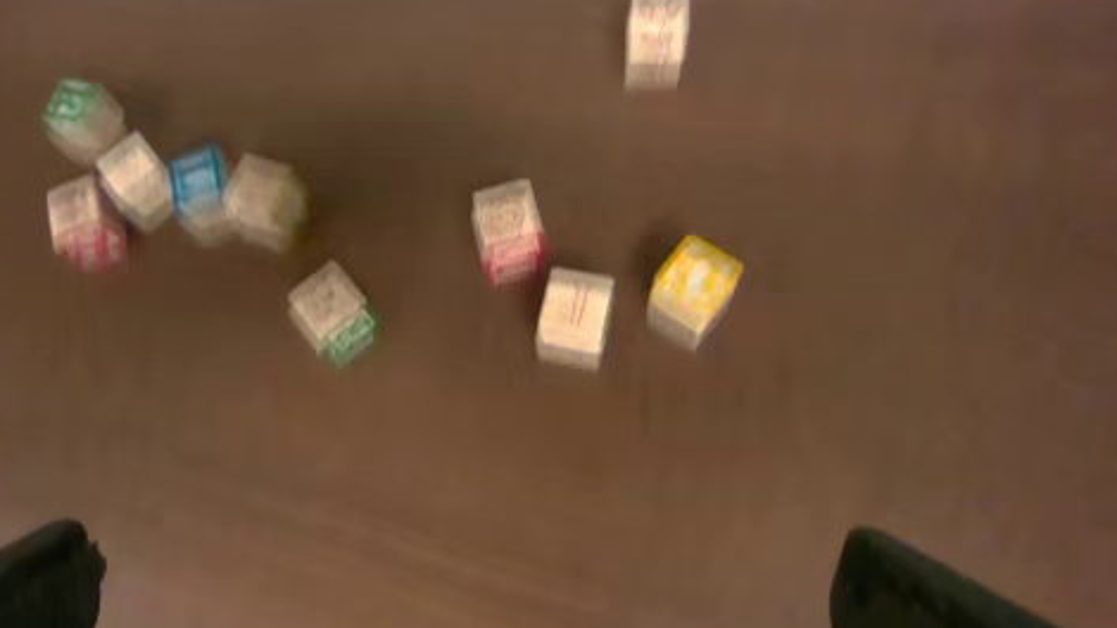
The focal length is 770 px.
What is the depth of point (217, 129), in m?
0.48
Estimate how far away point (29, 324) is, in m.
0.45
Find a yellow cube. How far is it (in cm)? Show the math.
Location: (695, 289)
Edges: (663, 336), (717, 246)
Apparent span = √((717 − 663)² + (336 − 246)²) = 105 px
Real span ≈ 5.1 cm
Depth = focal length × real span / apparent span = 770 × 5.1 / 105 = 37.4 cm
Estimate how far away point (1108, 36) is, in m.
0.40
